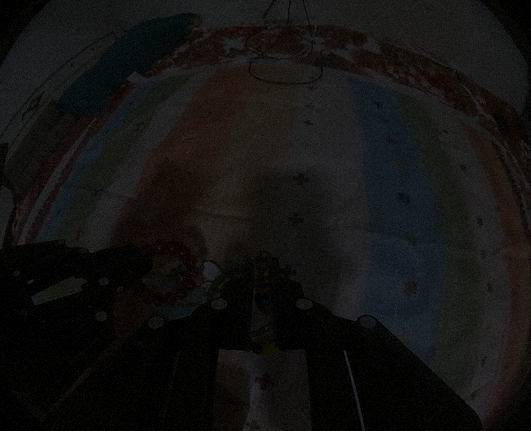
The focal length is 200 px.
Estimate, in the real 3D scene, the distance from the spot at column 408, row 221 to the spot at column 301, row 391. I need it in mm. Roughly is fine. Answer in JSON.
{"answer_mm": 222}

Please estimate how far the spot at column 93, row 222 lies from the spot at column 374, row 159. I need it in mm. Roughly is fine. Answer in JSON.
{"answer_mm": 428}

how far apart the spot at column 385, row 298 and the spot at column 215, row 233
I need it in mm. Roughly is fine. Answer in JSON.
{"answer_mm": 196}

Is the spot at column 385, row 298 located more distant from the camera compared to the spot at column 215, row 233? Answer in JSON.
{"answer": false}

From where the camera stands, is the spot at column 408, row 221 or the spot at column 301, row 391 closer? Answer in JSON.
{"answer": "spot at column 301, row 391"}

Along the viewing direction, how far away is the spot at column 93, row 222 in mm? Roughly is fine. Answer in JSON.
{"answer_mm": 233}

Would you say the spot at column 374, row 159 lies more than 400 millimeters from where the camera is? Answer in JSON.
{"answer": false}

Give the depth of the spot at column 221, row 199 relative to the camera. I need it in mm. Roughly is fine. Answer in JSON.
{"answer_mm": 239}

